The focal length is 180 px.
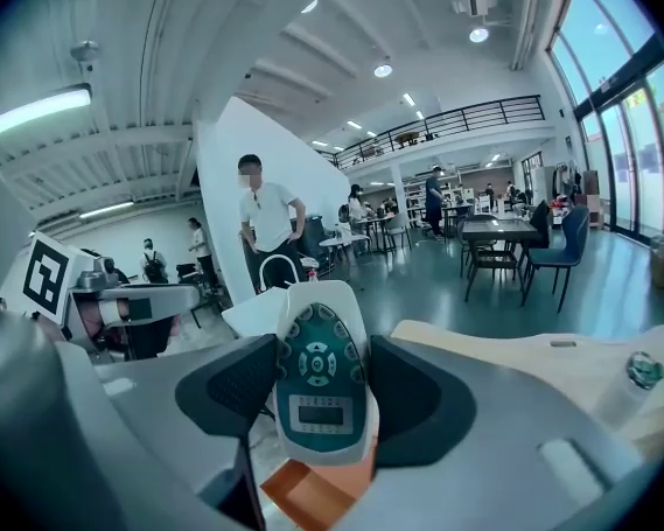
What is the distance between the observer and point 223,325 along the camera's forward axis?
2464 millimetres

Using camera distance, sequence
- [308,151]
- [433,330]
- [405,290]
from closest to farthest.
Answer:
[433,330], [405,290], [308,151]

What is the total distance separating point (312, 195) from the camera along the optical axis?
11.079 feet

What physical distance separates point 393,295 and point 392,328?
55.3 centimetres

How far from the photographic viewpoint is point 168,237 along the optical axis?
3420mm

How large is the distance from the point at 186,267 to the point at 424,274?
13.369 feet

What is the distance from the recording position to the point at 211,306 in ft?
10.659

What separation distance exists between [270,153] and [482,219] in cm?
323.8

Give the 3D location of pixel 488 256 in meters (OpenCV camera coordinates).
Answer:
(1.430, -0.063, 1.320)

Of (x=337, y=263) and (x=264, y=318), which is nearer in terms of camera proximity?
(x=264, y=318)

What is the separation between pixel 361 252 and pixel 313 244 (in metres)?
1.409

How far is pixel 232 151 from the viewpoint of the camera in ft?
6.742

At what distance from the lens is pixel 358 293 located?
2.110m

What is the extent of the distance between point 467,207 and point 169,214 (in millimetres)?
7014

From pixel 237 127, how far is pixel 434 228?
14.571 feet

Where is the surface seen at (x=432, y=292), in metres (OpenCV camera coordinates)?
(1.050, 0.291, 1.719)

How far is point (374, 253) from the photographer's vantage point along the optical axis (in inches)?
142.44

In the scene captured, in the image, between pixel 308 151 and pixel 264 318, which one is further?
pixel 308 151

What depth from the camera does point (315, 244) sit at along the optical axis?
111.17 inches

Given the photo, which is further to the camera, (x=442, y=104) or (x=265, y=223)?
(x=442, y=104)

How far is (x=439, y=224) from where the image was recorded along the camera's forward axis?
371.3 cm

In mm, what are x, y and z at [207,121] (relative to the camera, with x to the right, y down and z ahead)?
(-1326, -1506, 1282)

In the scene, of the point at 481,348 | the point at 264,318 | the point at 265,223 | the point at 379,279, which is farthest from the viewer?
the point at 379,279
